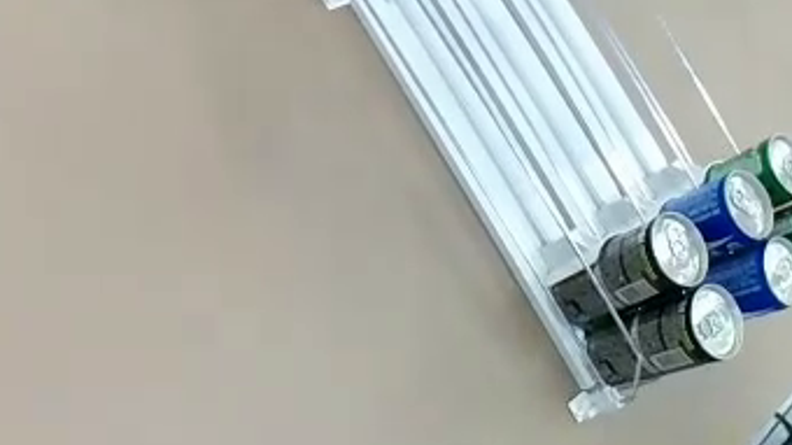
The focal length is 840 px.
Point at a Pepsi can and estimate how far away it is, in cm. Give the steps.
Position in the image: (730, 208)
Opposite edges: (706, 181), (739, 248)
Apparent size = √((739 - 706)² + (248 - 181)²) = 75 px
Actual size ≈ 5.3 cm
Depth = focal length × actual size / apparent size = 840 × 5.3 / 75 = 59.4 cm
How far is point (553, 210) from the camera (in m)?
0.654
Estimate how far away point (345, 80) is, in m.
0.590
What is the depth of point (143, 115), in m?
0.506
